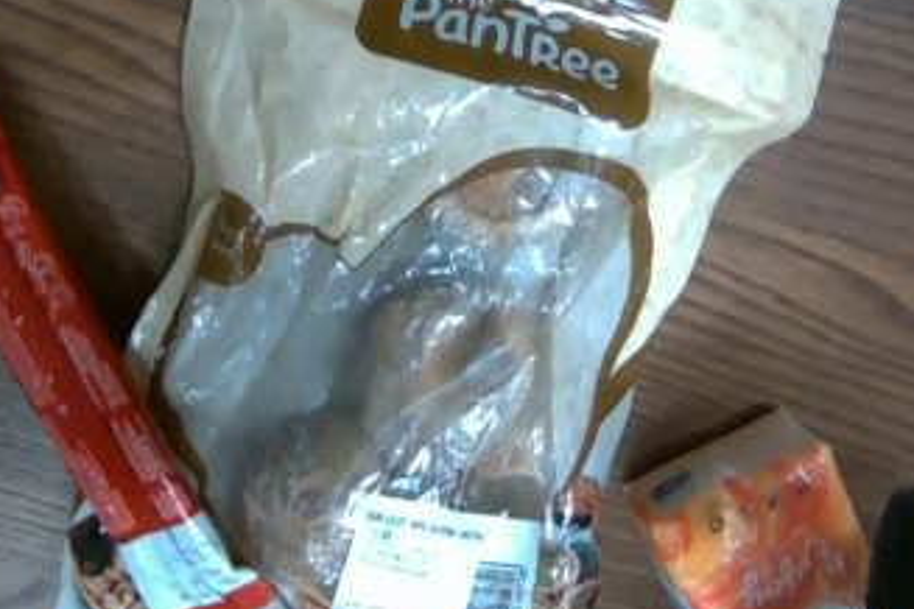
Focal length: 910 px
(1) Suppose something hits the orange pack @ x=756, y=579 on the side opposite the red stick @ x=60, y=384. Does the orange pack @ x=756, y=579 move right or left in the image?
Solution: left
(2) Suppose the camera were aimed squarely at the red stick @ x=60, y=384. Which way, right or left, should it pan to center the pouch @ x=451, y=272?
Solution: right
(3) Suppose I flip the picture like a mirror. Where does the orange pack @ x=756, y=579 land relative to the pouch @ x=451, y=272: left or right?
Solution: left
